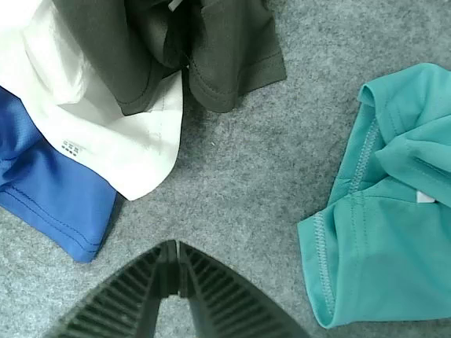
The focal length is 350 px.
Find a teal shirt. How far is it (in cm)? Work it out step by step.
Location: (376, 247)
Edge pixels: (374, 80), (374, 320)
Apparent size = 320 - 80 = 240 px
Actual size: about 15.5 cm
Depth = focal length * actual size / apparent size = 350 * 15.5 / 240 = 22.6 cm
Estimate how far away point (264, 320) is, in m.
0.090
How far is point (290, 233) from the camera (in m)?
0.249
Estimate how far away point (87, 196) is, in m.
0.248
